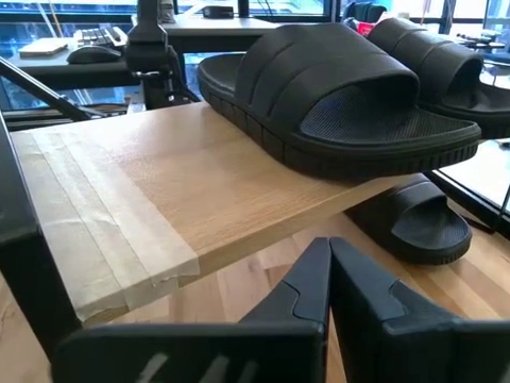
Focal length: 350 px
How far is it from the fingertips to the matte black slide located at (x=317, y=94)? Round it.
It measures 9 cm.

